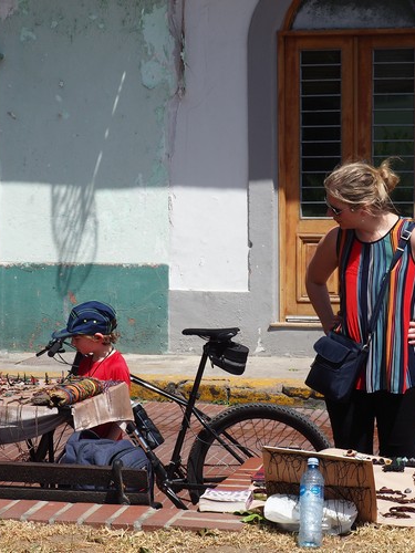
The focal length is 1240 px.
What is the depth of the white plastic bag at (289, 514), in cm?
478.1
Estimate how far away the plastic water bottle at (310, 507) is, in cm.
460.9
